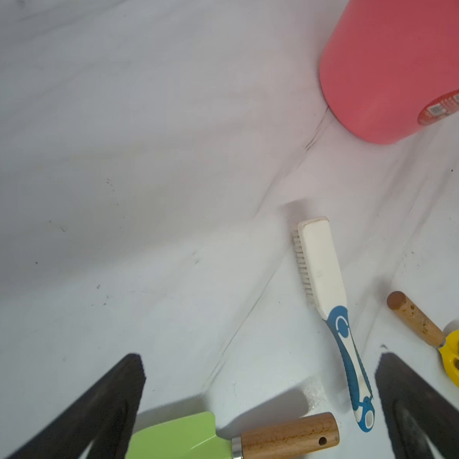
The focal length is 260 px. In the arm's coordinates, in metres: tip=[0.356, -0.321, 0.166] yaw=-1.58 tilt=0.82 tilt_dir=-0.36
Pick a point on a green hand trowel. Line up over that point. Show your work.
Green hand trowel: at (182, 438)
Where the gripper would land: (204, 331)
Gap right in the image ≈ -0.013 m
Gap up in the image ≈ -0.072 m
Image right, in the arm's axes = (cos(yaw), sin(yaw)) = (cos(-1.58), sin(-1.58)) = (-0.009, -1.000)
Image up, in the arm's axes = (-sin(yaw), cos(yaw)) = (1.000, -0.009)
Move = gap right · image right + gap up · image up = -0.013 · (-0.009, -1.000) + (-0.072) · (1.000, -0.009) = (-0.072, 0.014) m
Goal = tip + move = (0.356, -0.321) + (-0.072, 0.014) = (0.284, -0.307) m
Length of the move = √((-0.072)² + 0.014²) = 0.073 m
Lined up before moving (within 0.02 m)? 0.073 ≥ 0.02, so no
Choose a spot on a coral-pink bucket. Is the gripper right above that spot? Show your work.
Coral-pink bucket: at (414, 58)
Where the gripper would land: (204, 331)
Gap right in the image ≈ 0.148 m
Gap up in the image ≈ 0.211 m
Image right, in the arm's axes = (cos(yaw), sin(yaw)) = (cos(-1.58), sin(-1.58)) = (-0.009, -1.000)
Image up, in the arm's axes = (-sin(yaw), cos(yaw)) = (1.000, -0.009)
Move = gap right · image right + gap up · image up = 0.148 · (-0.009, -1.000) + 0.211 · (1.000, -0.009) = (0.210, -0.150) m
Goal = tip + move = (0.356, -0.321) + (0.210, -0.150) = (0.566, -0.471) m
Length of the move = √(0.210² + (-0.150)²) = 0.258 m
Lined up (within 0.02 m)? 0.258 ≥ 0.02, so no
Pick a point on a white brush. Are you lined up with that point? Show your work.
White brush: at (319, 270)
Where the gripper would land: (204, 331)
Gap right in the image ≈ 0.103 m
Gap up in the image ≈ 0.051 m
Image right, in the arm's axes = (cos(yaw), sin(yaw)) = (cos(-1.58), sin(-1.58)) = (-0.009, -1.000)
Image up, in the arm's axes = (-sin(yaw), cos(yaw)) = (1.000, -0.009)
Move = gap right · image right + gap up · image up = 0.103 · (-0.009, -1.000) + 0.051 · (1.000, -0.009) = (0.050, -0.103) m
Goal = tip + move = (0.356, -0.321) + (0.050, -0.103) = (0.406, -0.424) m
Length of the move = √(0.050² + (-0.103)²) = 0.114 m
Lined up (within 0.02 m)? 0.114 ≥ 0.02, so no
